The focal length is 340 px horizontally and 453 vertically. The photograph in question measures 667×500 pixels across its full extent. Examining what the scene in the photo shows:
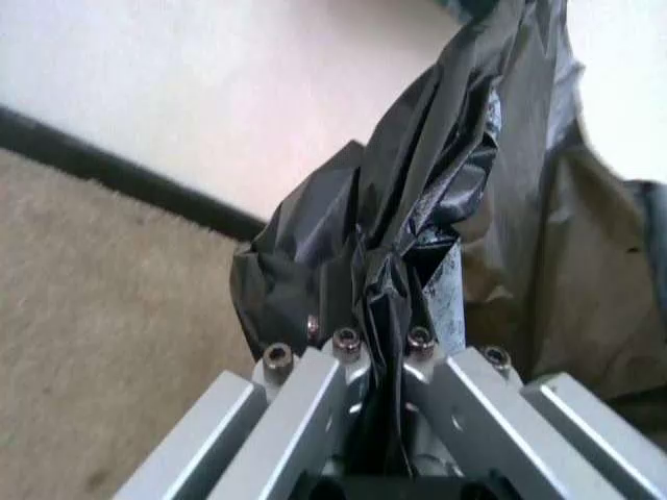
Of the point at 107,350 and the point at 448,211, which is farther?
the point at 107,350

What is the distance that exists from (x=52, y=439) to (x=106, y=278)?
0.504ft

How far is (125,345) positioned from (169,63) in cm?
26.9

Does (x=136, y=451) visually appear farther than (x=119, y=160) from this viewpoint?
No

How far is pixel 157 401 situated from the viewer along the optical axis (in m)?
0.407

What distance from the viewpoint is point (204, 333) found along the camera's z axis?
1.575 feet

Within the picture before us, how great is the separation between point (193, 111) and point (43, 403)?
30.4 cm

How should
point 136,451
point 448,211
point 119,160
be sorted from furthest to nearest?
1. point 119,160
2. point 136,451
3. point 448,211

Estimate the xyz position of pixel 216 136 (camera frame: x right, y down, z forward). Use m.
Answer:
(-0.163, -0.124, 0.484)

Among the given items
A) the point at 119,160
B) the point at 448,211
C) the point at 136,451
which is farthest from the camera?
the point at 119,160

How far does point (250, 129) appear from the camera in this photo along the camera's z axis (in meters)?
0.481

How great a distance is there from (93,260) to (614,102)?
744mm

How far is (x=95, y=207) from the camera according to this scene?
1.572ft

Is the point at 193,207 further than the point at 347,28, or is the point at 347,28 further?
the point at 193,207

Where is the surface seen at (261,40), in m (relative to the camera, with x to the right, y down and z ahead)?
(-0.085, -0.197, 0.417)

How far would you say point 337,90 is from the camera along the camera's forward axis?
1.498 feet

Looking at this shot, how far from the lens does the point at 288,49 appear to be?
0.424 meters

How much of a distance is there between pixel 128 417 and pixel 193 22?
0.351 m

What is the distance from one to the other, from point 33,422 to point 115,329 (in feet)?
0.334

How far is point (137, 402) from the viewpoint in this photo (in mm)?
396

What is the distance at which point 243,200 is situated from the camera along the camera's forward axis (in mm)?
549

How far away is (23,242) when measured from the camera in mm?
410

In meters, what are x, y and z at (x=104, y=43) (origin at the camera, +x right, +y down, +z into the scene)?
(-0.269, -0.188, 0.402)
